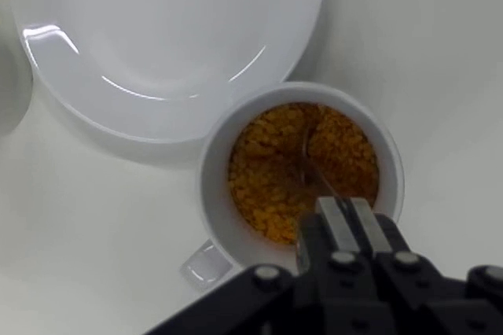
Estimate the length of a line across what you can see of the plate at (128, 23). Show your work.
Real size ≈ 18.9 cm
Edges: (18, 23), (317, 23)
Size in pixels = 317 - 18 = 299 px
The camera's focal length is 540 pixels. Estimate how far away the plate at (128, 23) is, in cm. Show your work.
Depth = focal length × real size / size in pixels = 540 × 18.9 / 299 = 34.1 cm
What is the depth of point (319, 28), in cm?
31.3
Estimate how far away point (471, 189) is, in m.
0.308
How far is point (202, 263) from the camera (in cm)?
33.9
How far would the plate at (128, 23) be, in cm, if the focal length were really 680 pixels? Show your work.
Depth = focal length × real size / size in pixels = 680 × 18.9 / 299 = 43.0 cm
